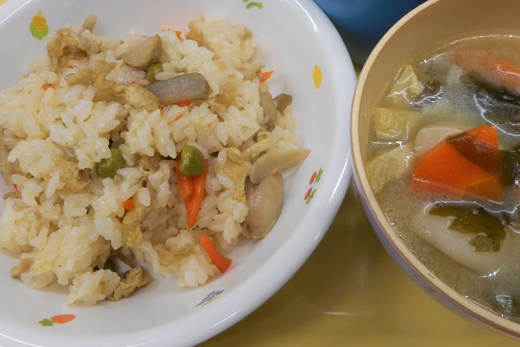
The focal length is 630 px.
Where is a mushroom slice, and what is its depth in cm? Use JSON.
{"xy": [262, 206], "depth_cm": 21.4}
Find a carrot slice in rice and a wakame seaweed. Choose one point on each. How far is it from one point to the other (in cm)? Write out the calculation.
Carrot slice in rice: at (196, 197), depth: about 21.9 cm
Wakame seaweed: at (481, 220), depth: about 18.0 cm
Difference in the image plane: about 8.8 cm
Depth difference = 21.9 - 18.0 = 3.9 cm
Total distance = sqrt(difference in the image plane^2 + depth difference^2) = sqrt(8.8^2 + 3.9^2) = 9.6 cm
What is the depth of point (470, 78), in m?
0.205
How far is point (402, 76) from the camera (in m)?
0.203
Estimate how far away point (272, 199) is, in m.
0.216
